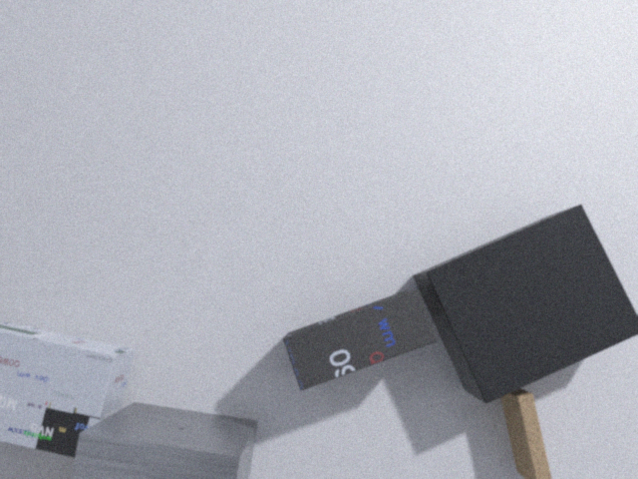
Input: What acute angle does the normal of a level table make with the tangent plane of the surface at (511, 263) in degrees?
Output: 90
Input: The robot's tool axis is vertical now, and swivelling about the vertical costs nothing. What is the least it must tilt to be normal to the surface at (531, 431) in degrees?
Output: 1
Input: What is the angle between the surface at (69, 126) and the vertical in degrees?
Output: 90
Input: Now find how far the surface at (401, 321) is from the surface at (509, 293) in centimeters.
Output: 7.8
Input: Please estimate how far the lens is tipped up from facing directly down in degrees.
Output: 7
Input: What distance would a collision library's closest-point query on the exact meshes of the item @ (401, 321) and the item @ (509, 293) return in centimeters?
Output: 1.1
